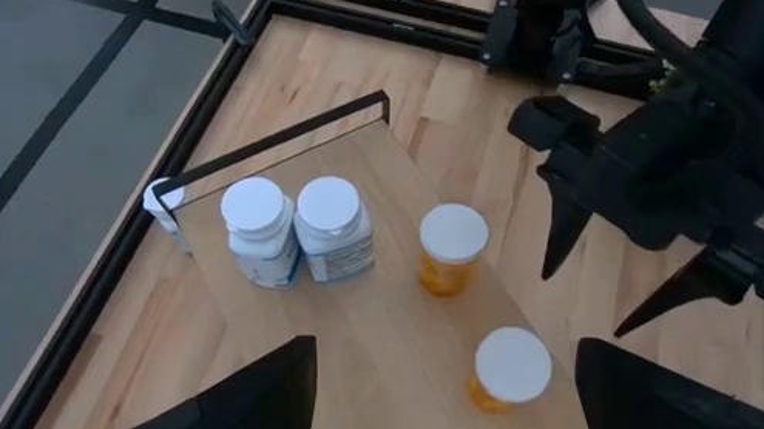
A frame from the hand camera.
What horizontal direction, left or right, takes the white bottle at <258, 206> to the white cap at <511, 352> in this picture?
right
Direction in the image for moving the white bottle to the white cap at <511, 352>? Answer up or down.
down
